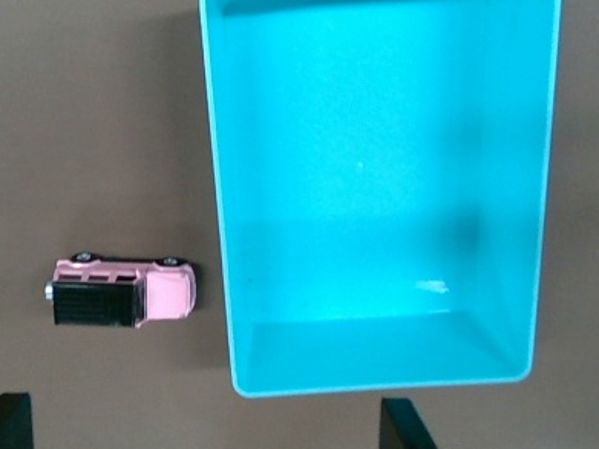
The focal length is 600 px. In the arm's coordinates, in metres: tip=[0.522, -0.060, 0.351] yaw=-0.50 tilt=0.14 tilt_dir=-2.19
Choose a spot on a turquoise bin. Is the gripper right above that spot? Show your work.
Turquoise bin: pixel (380, 97)
Where the gripper would land: (240, 158)
Offset right in the picture: about 0.117 m
Offset up in the picture: about 0.051 m
Picture right, in the arm's axes = (cos(yaw), sin(yaw)) = (cos(-0.50), sin(-0.50)) = (0.878, -0.479)
Picture up, in the arm's axes = (-sin(yaw), cos(yaw)) = (0.479, 0.878)
Move = offset right * picture right + offset up * picture up = 0.117 * (0.878, -0.479) + 0.051 * (0.479, 0.878) = (0.127, -0.011) m
Target = tip + move = (0.522, -0.060) + (0.127, -0.011) = (0.649, -0.071) m
Distance to move = sqrt(0.127^2 + (-0.011)^2) = 0.127 m
Lined up (within 0.02 m)? 0.127 >= 0.02, so no
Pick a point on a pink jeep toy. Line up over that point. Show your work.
Pink jeep toy: pixel (95, 290)
Where the gripper would land: (240, 158)
Offset right in the picture: about -0.115 m
Offset up in the picture: about -0.096 m
Picture right, in the arm's axes = (cos(yaw), sin(yaw)) = (cos(-0.50), sin(-0.50)) = (0.878, -0.479)
Picture up, in the arm's axes = (-sin(yaw), cos(yaw)) = (0.479, 0.878)
Move = offset right * picture right + offset up * picture up = -0.115 * (0.878, -0.479) + (-0.096) * (0.479, 0.878) = (-0.147, -0.029) m
Target = tip + move = (0.522, -0.060) + (-0.147, -0.029) = (0.375, -0.089) m
Distance to move = sqrt((-0.147)^2 + (-0.029)^2) = 0.150 m
Already lined up (within 0.02 m)? 0.150 >= 0.02, so no
